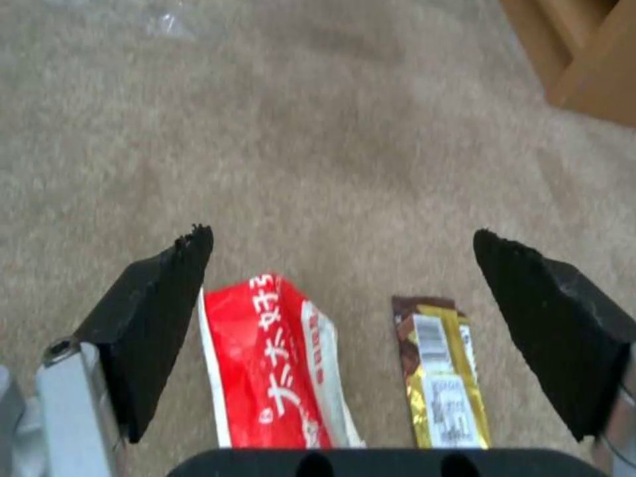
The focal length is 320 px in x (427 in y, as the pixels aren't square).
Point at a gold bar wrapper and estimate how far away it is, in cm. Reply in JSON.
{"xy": [442, 389], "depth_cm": 24.9}
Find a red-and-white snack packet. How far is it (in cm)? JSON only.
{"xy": [268, 340], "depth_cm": 22.3}
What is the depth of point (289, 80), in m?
0.378
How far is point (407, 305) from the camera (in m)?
0.288
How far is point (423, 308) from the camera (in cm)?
28.6
